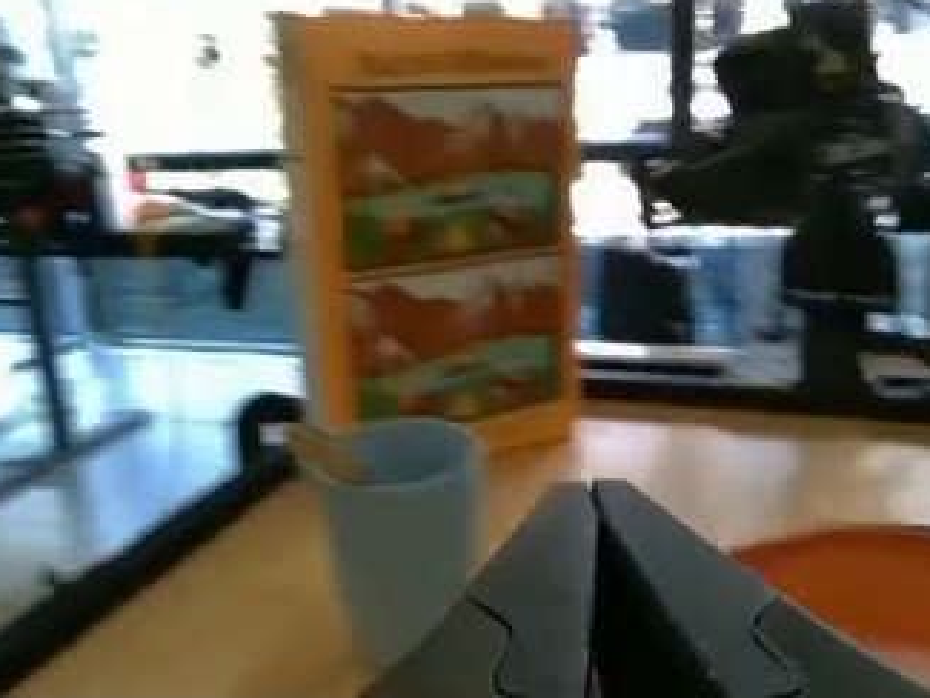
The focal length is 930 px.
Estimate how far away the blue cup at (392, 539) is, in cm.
40.6
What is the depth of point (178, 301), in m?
3.981
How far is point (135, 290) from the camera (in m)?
3.998
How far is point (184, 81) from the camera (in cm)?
403.2
